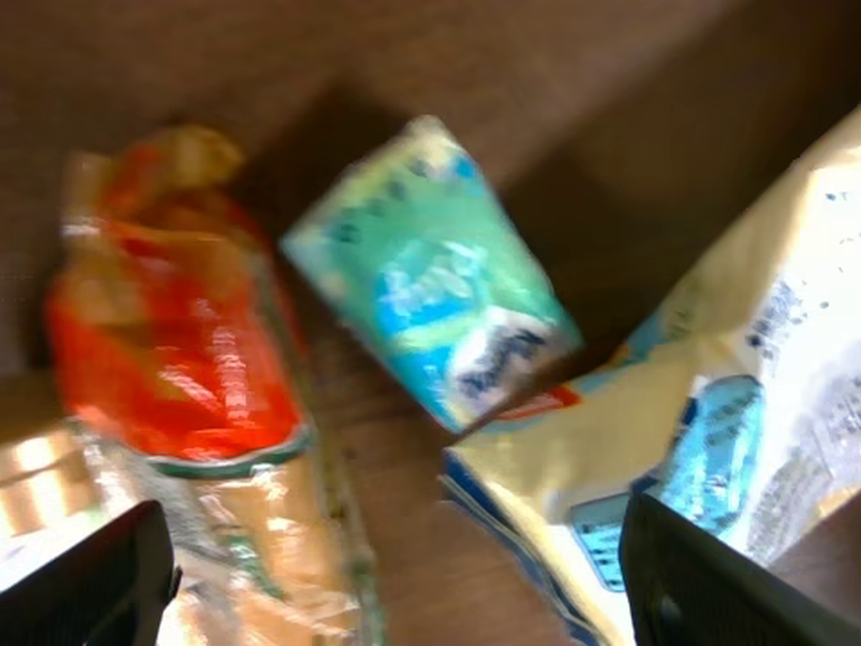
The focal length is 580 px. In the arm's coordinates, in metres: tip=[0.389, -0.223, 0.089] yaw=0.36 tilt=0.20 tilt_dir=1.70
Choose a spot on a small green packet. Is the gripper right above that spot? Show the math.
Small green packet: pixel (426, 295)
Going straight down, the gripper lands at: (386, 380)
Gap right in the image ≈ 0.010 m
Gap up in the image ≈ 0.026 m
Image right, in the arm's axes = (cos(yaw), sin(yaw)) = (cos(0.36), sin(0.36)) = (0.936, 0.352)
Image up, in the arm's axes = (-sin(yaw), cos(yaw)) = (-0.352, 0.936)
Move = gap right × image right + gap up × image up = 0.010 × (0.936, 0.352) + 0.026 × (-0.352, 0.936) = (0.000, 0.028) m
New position = tip + move = (0.389, -0.223) + (0.000, 0.028) = (0.389, -0.195) m
Distance to move = √(0.000² + 0.028²) = 0.028 m
Lined up (within 0.02 m)? 0.028 ≥ 0.02, so no
